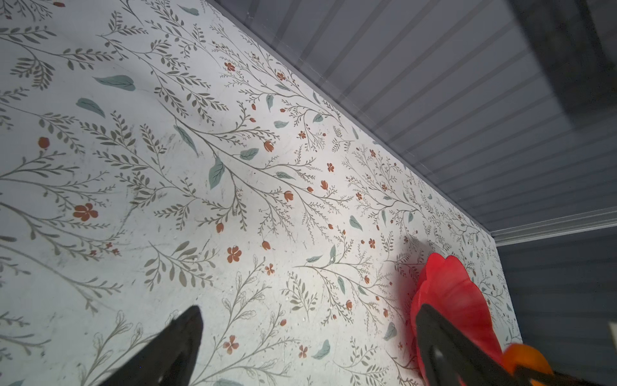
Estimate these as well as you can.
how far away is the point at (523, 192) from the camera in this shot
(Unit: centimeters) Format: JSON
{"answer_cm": 60.9}

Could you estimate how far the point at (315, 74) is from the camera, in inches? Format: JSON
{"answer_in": 18.0}

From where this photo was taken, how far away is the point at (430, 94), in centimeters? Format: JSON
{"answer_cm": 44.3}

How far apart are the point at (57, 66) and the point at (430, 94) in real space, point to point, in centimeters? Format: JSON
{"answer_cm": 54.8}

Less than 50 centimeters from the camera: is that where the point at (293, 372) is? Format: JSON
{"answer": true}

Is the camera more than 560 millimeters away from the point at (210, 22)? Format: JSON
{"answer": false}

